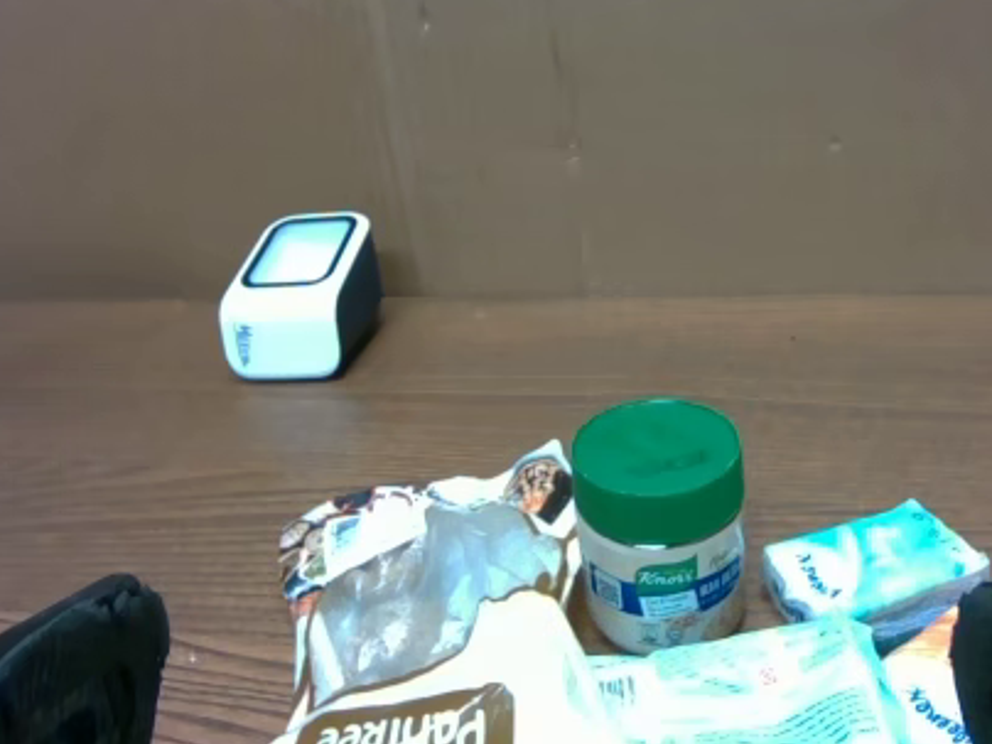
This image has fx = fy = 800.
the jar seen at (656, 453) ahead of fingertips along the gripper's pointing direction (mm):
181
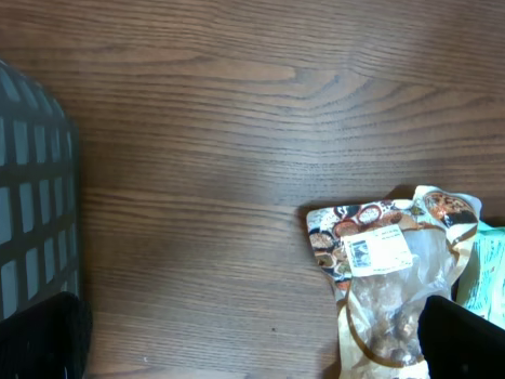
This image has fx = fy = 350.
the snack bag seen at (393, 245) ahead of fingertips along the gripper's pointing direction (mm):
166
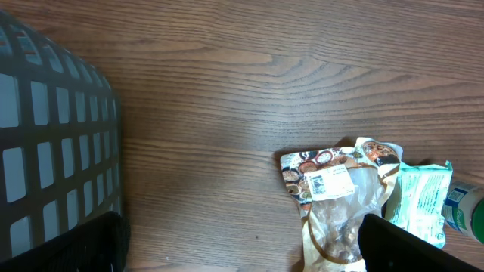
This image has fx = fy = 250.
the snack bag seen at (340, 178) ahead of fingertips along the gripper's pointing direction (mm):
166
